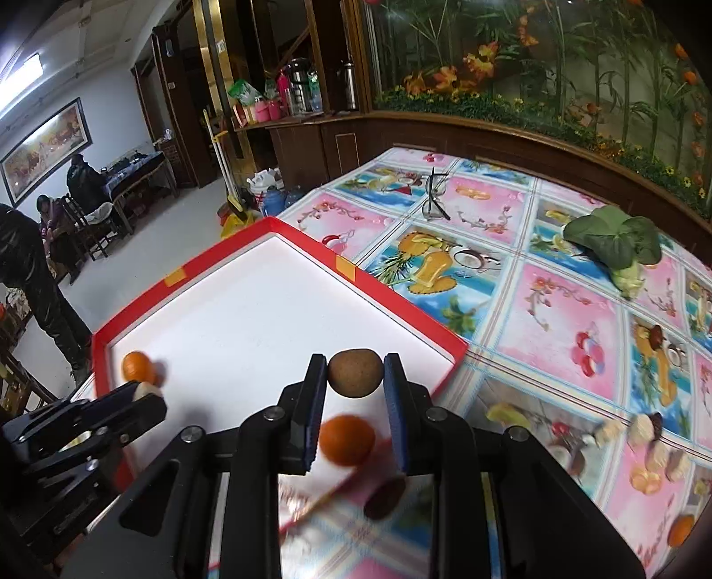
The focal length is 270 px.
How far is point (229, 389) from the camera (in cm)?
17.8
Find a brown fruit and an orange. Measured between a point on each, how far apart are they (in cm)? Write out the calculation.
Brown fruit: pixel (354, 370), depth ~ 10.6 cm
Orange: pixel (137, 366), depth ~ 16.2 cm
Difference across the image ~ 17.4 cm
Depth difference = 16.2 - 10.6 = 5.6 cm
Straight-line distance = sqrt(difference across the image**2 + depth difference**2) = sqrt(17.4**2 + 5.6**2) = 18.3 cm
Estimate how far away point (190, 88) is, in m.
2.19
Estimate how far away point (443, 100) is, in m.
0.89
